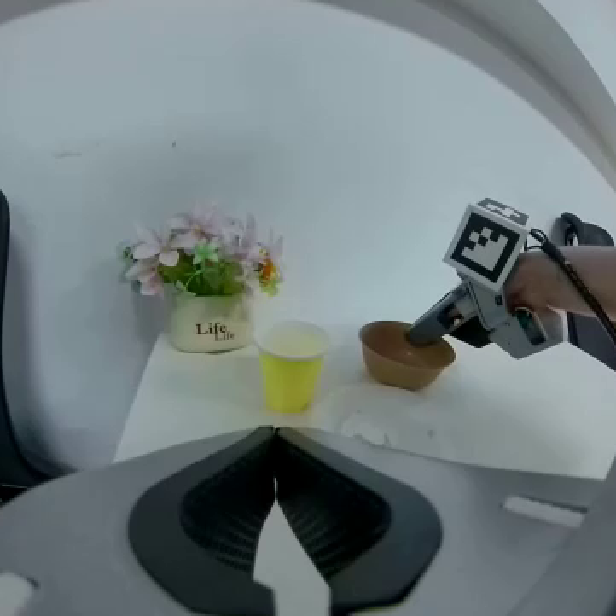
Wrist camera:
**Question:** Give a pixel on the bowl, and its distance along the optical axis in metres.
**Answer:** (405, 355), 0.318 m

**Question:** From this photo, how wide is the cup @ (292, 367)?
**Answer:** Approximately 0.056 m.

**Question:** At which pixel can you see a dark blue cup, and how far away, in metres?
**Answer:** I don't see any dark blue cup in this image.

